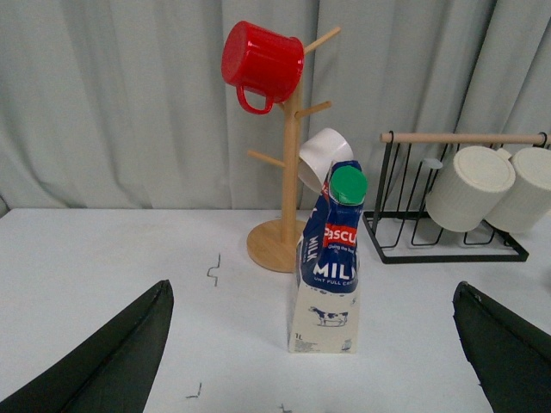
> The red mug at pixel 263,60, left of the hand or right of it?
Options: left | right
left
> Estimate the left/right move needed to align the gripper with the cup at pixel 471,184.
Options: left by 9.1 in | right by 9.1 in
right by 9.1 in
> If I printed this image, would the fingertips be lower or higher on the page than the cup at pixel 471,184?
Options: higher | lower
lower
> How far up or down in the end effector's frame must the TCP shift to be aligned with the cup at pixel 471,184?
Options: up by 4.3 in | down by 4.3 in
down by 4.3 in
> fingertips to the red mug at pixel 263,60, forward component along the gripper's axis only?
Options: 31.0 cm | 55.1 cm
31.0 cm
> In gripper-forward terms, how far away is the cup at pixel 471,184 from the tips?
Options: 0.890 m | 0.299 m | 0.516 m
0.299 m
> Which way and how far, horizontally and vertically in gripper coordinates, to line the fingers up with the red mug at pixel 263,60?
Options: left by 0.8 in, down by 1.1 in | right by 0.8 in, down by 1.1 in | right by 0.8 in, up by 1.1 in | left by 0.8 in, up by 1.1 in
left by 0.8 in, up by 1.1 in
